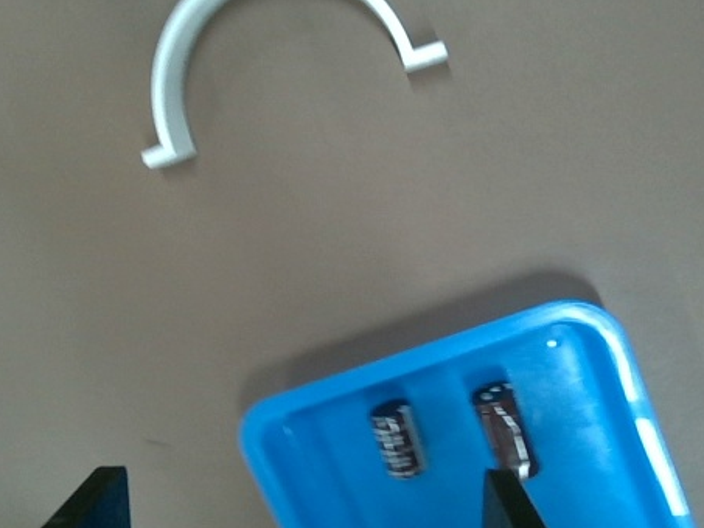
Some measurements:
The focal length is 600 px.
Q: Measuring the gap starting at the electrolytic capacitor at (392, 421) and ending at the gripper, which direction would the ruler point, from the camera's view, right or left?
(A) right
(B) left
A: B
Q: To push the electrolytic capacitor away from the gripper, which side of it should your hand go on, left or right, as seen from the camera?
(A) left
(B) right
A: A
